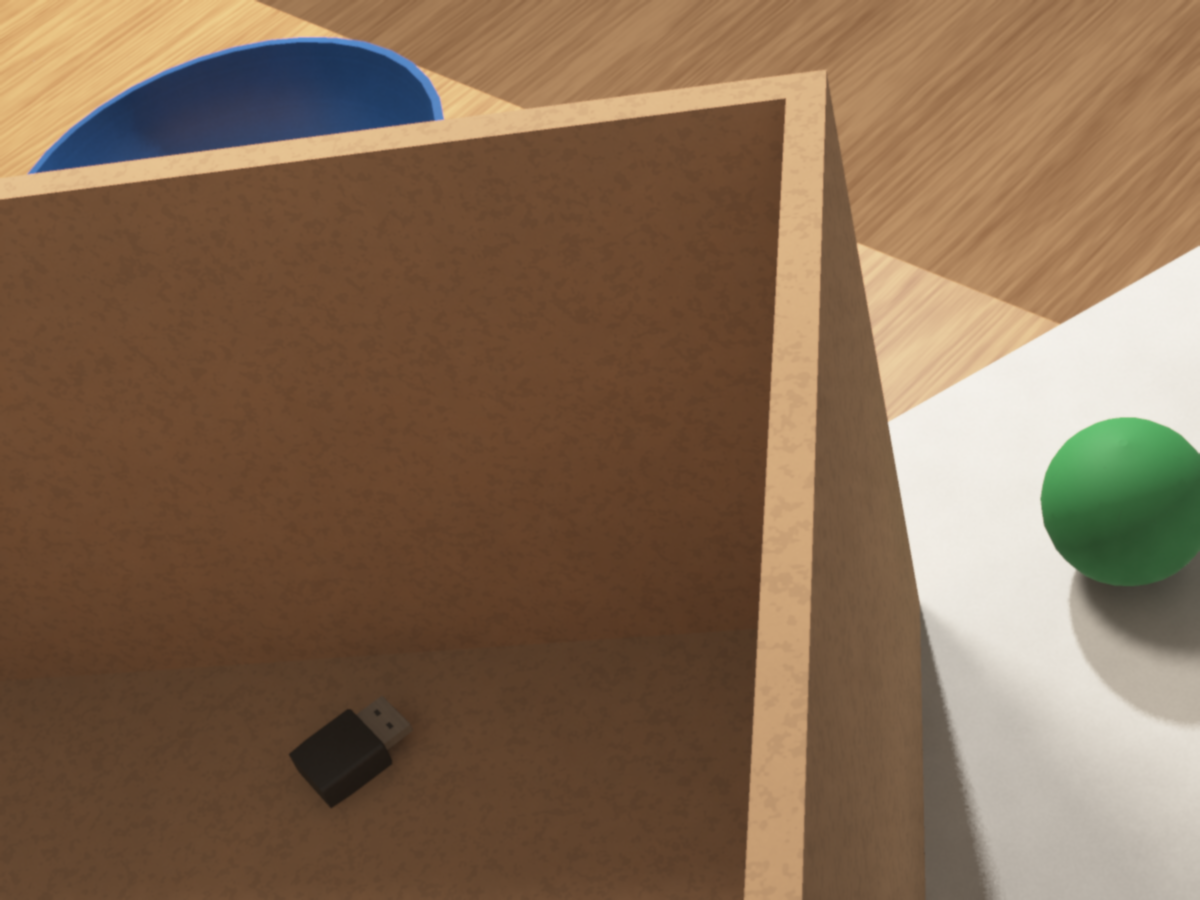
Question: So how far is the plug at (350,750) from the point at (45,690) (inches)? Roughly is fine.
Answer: 4

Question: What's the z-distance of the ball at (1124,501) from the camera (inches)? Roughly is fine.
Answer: 19

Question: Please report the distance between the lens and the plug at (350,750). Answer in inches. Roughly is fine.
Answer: 21

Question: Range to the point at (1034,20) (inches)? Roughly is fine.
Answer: 68

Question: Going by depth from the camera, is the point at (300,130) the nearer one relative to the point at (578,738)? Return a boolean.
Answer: False

